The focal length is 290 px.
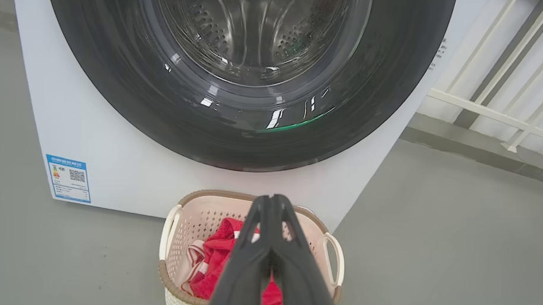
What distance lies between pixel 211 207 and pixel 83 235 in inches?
10.61

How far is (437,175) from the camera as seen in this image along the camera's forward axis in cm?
132.6

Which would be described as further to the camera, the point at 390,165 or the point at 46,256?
the point at 390,165

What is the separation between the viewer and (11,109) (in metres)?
0.80

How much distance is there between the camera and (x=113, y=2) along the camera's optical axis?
1.258 feet

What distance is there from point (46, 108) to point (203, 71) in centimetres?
27.0

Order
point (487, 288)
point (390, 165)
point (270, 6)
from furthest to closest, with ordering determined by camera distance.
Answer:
point (390, 165), point (487, 288), point (270, 6)

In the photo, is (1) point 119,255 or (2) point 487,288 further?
(2) point 487,288

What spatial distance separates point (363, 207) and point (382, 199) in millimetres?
121

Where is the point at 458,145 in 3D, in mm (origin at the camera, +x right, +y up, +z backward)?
(1025, 34, -1575)

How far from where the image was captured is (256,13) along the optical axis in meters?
0.46

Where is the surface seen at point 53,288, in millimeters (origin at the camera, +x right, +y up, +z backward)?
(-380, -237, -474)

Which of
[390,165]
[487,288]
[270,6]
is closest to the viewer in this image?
[270,6]

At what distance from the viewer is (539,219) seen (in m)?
1.28

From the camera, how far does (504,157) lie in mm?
1620

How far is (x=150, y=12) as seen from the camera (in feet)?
1.41

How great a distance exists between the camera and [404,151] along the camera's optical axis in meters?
1.42

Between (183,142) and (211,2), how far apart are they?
217 mm

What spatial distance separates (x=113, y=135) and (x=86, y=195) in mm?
177

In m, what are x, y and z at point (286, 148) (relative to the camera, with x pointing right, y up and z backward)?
(0.027, 0.005, -0.495)

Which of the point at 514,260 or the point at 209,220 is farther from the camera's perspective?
the point at 514,260

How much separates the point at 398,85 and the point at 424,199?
835 millimetres

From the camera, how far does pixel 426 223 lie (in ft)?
3.20
